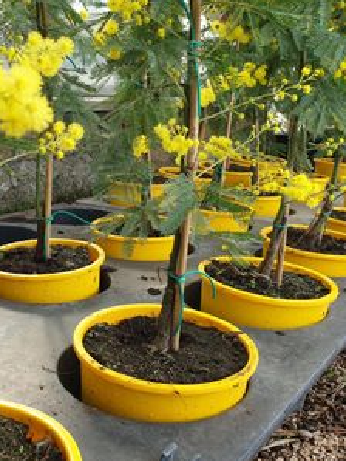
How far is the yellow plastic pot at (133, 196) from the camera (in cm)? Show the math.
Opposite edges: (106, 193), (161, 196)
Physical span ≈ 29.4 cm
Span in the image = √((161 - 106)² + (196 - 193)²) = 55 px
Focal length ≈ 500 px
Depth = focal length · physical span / span in the image = 500 · 29.4 / 55 = 267.3 cm
